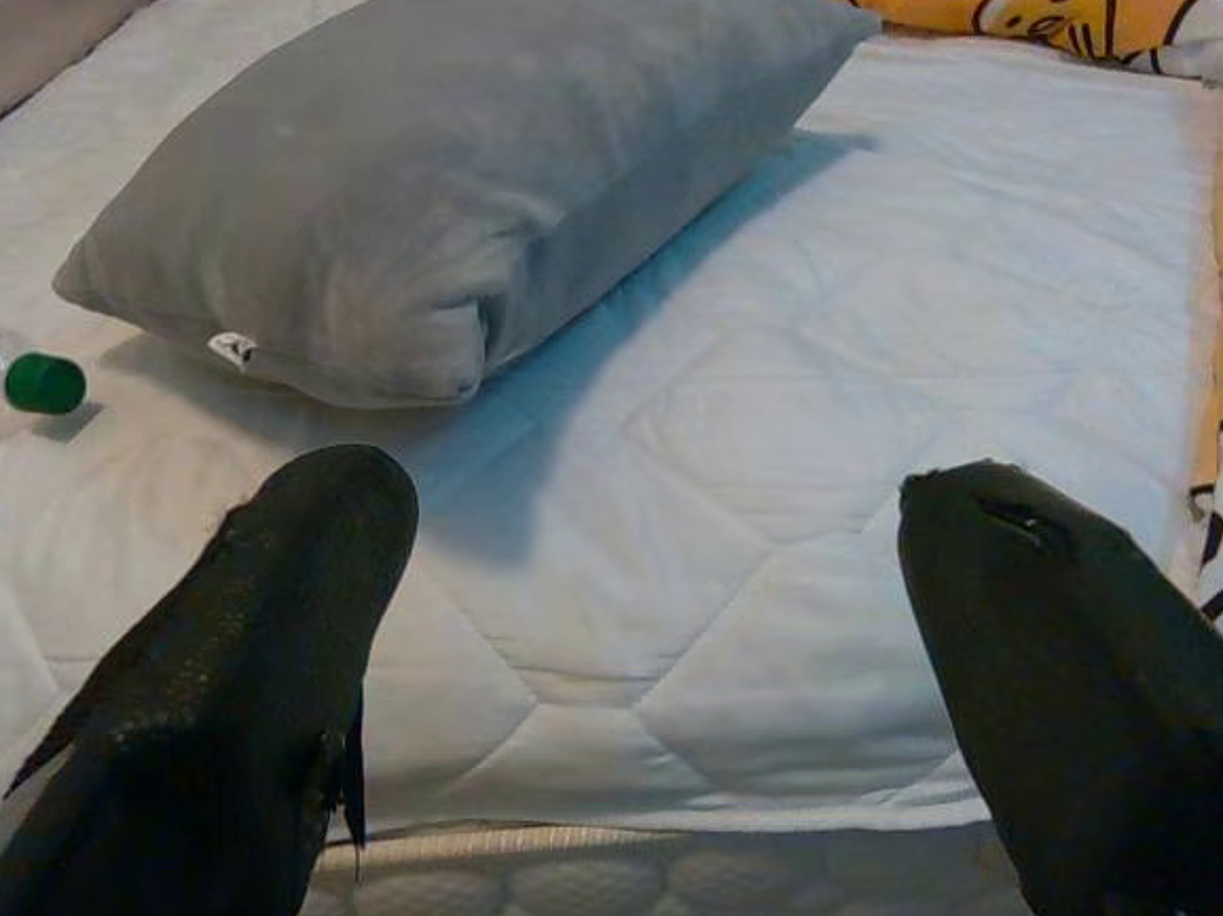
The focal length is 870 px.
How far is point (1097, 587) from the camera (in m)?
0.070
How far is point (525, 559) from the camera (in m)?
0.354
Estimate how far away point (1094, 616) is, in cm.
6.8
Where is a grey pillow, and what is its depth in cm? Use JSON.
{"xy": [430, 176], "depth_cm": 30.8}
